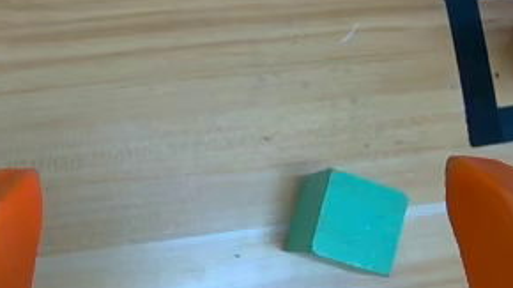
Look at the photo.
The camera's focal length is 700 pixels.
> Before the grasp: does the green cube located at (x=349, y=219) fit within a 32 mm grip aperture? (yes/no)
No
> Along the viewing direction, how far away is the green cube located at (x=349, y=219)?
~31.6 cm
